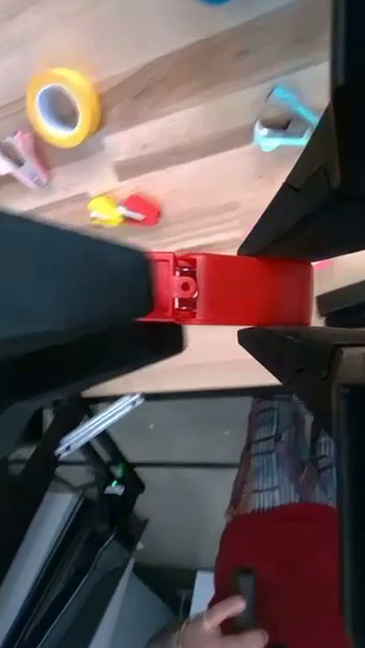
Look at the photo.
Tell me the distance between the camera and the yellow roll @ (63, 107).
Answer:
366 millimeters
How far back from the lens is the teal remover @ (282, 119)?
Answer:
330 millimeters
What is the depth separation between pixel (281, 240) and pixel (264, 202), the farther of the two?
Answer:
301 millimeters
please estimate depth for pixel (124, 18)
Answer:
311 millimeters
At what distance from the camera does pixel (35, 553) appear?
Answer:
2817 millimeters
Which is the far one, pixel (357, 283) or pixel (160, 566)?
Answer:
pixel (160, 566)
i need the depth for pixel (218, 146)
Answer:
356 millimeters
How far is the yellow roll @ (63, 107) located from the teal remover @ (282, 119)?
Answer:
208 millimeters
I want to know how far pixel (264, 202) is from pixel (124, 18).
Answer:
195 millimeters
